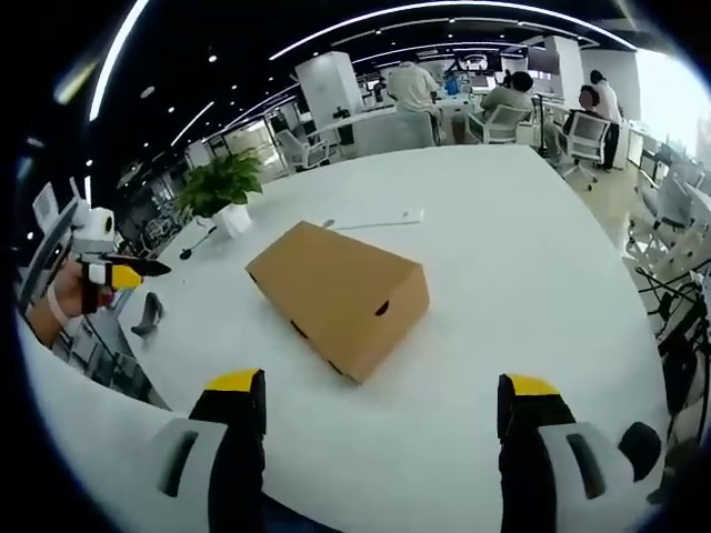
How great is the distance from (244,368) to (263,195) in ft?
3.184

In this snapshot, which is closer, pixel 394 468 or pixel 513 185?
pixel 394 468

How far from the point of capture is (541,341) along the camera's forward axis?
0.798 feet

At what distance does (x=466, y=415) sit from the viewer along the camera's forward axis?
21.5 cm

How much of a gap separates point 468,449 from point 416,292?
7.99 inches

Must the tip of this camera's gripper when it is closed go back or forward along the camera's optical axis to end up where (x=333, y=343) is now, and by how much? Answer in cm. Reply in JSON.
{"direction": "forward", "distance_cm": 10.5}

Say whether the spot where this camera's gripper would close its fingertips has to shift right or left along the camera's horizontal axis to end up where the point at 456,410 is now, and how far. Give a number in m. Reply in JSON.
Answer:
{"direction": "right", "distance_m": 0.087}

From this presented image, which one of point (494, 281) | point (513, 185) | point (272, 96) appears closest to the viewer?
point (494, 281)

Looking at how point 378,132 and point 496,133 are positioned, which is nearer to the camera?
point 378,132

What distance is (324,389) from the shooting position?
0.947 ft

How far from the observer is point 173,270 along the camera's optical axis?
2.695ft

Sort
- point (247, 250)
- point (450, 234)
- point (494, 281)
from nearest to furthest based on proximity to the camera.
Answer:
point (494, 281)
point (450, 234)
point (247, 250)

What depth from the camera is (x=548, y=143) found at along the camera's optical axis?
6.415 feet

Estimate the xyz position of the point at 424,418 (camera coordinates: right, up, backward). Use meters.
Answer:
(0.062, -0.171, -0.229)

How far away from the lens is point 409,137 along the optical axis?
3.663ft

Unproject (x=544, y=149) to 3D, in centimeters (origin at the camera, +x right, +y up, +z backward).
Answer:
(224.1, 157.6, -209.1)

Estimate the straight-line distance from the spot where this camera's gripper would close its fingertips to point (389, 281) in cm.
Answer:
15.4

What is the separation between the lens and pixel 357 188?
754 mm

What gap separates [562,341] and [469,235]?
0.886ft

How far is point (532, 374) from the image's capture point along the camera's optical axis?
218 millimetres

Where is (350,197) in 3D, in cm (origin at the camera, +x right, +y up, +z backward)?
(-6.6, 23.4, -71.3)

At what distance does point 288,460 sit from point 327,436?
68 millimetres

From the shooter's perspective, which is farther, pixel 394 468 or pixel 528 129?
pixel 528 129

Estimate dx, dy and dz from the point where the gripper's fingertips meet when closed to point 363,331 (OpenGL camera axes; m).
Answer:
(-0.019, -0.009, -0.115)

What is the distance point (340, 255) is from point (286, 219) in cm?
49.0

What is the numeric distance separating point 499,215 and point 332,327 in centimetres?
42.5

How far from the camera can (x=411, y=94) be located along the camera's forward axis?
80.67 inches
